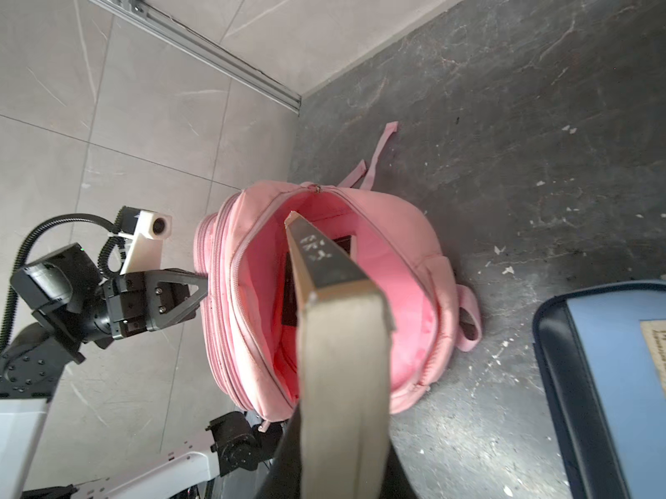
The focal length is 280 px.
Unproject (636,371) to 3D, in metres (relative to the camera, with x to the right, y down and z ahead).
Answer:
(0.211, 0.079, 0.190)

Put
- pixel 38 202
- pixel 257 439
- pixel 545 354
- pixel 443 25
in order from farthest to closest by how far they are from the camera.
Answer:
pixel 38 202, pixel 257 439, pixel 443 25, pixel 545 354

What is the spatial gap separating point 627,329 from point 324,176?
0.53 m

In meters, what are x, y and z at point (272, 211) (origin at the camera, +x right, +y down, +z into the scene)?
(-0.065, -0.038, 0.299)

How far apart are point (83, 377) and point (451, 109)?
91.1 cm

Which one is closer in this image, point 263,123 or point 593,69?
point 593,69

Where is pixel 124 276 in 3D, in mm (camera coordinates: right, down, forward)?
(-235, 28, 321)

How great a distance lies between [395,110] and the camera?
47.6 centimetres

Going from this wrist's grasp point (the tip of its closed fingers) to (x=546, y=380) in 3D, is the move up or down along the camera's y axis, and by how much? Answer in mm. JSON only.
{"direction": "down", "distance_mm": 48}

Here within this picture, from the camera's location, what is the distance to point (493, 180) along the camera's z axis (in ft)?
1.07

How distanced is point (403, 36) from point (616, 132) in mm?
369

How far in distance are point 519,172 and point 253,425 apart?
584 millimetres

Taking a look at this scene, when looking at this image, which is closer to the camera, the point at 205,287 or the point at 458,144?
the point at 205,287

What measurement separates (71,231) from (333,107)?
62.5 cm

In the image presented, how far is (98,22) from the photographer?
601 millimetres

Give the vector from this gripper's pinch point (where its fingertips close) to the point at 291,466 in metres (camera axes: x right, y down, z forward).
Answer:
(-0.010, -0.004, -0.030)

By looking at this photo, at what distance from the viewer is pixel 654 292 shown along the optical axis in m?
0.19

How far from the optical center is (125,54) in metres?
0.63

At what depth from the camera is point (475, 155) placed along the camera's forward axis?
349mm

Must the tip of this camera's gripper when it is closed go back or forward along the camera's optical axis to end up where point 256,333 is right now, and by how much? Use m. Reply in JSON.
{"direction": "forward", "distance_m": 0.192}

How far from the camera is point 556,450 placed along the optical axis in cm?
24.5

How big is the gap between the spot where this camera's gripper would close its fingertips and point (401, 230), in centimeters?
20.9

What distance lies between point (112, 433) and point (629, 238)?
101.0cm

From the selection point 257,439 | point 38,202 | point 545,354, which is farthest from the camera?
point 38,202

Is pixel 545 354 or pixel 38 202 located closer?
pixel 545 354

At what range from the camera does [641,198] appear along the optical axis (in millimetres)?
227

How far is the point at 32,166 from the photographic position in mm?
570
